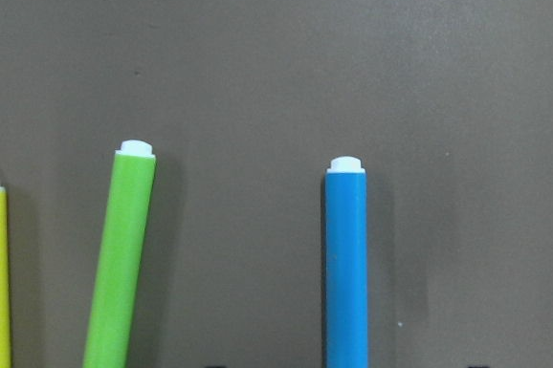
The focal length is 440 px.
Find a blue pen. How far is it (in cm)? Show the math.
Pixel: (345, 177)
Endpoints: (326, 262), (366, 262)
Apparent size = 366 − 326 = 40 px
True size ≈ 1.5 cm
Depth = focal length × true size ÷ apparent size = 440 × 1.5 ÷ 40 = 16.5 cm
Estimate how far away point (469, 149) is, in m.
0.18
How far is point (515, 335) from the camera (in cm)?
17.4
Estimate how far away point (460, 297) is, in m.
0.18
